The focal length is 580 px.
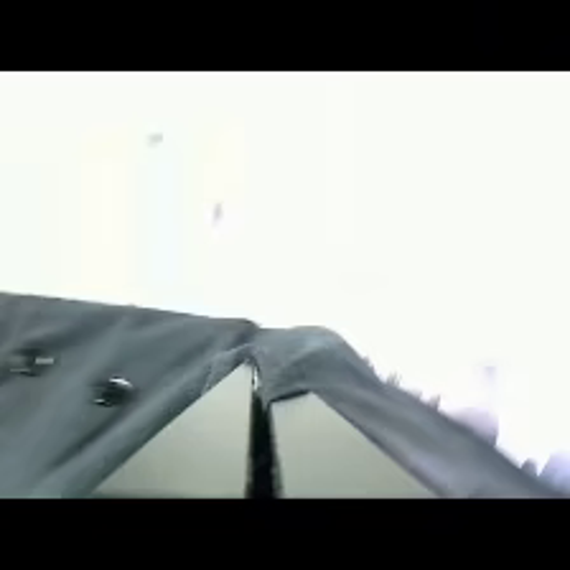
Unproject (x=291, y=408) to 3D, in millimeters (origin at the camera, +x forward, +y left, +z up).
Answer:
(133, -10, -21)

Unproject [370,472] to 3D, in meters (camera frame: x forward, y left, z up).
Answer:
(0.103, -0.022, -0.028)

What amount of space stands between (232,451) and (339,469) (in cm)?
2.1

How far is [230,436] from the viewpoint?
118mm

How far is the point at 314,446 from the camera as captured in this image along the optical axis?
113 mm

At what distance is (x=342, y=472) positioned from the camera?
10.3 cm

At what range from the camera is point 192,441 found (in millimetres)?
115

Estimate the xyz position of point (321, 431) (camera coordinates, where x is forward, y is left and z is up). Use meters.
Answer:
(0.120, -0.015, -0.024)

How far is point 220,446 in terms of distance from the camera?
0.371ft

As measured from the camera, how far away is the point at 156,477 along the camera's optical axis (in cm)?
10.1

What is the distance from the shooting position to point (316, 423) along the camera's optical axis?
0.124 m

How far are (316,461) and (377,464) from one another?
1.1 cm

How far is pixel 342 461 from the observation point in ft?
0.351

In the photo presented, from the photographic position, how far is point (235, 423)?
0.124 metres
